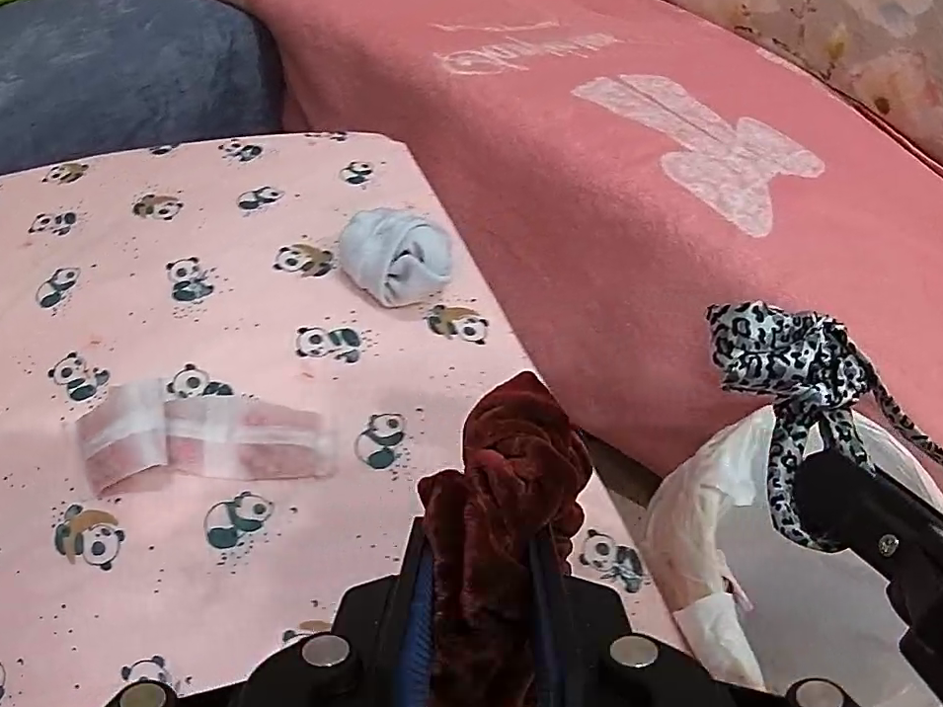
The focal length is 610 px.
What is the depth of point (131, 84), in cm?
51.7
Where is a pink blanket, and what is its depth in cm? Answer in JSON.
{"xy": [720, 197], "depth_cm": 43.7}
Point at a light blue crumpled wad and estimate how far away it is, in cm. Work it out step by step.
Position in the image: (397, 254)
Edge pixels: (394, 209), (394, 308)
Size in pixels = 308 - 209 = 99 px
Actual size ≈ 5.5 cm
Distance from the camera = focal length · actual size / size in pixels = 610 · 5.5 / 99 = 33.9 cm
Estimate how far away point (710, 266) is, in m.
0.414
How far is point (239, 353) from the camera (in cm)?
29.6
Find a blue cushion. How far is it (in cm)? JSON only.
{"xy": [9, 80], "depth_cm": 43.8}
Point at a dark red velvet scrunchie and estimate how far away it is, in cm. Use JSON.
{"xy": [507, 484], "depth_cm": 11.4}
